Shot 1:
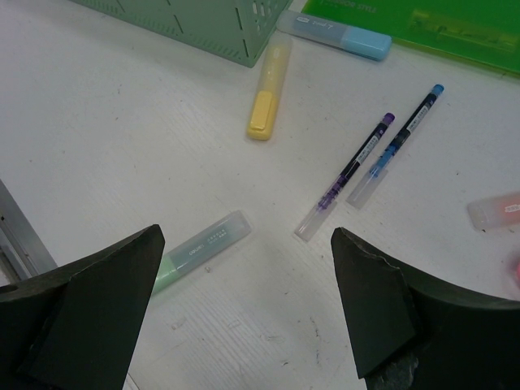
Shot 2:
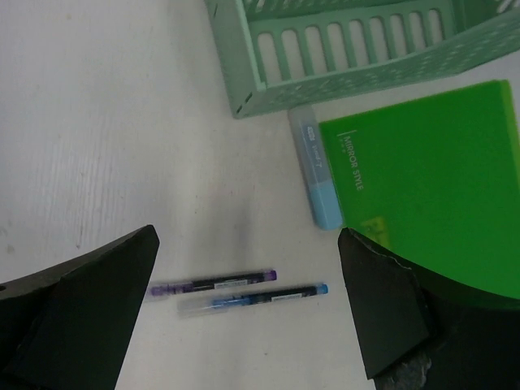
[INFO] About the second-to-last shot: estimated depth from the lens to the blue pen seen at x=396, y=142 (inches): 11.2
